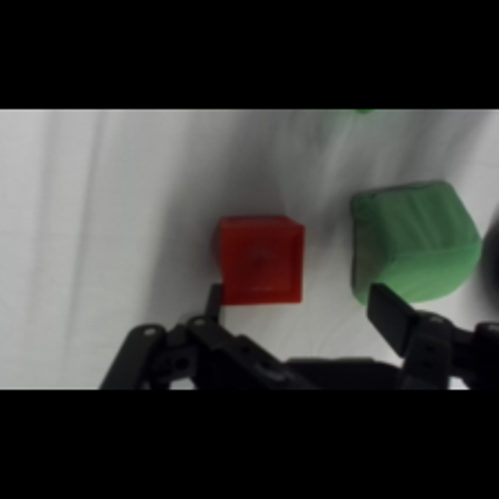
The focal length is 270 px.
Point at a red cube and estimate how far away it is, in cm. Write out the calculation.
Position in the image: (261, 257)
Edges: (221, 260), (301, 260)
Size in pixels = 301 - 221 = 80 px
True size ≈ 5.3 cm
Distance = focal length · true size / size in pixels = 270 · 5.3 / 80 = 17.9 cm
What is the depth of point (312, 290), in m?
0.242
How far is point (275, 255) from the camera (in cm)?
17.7
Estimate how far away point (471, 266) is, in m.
0.196
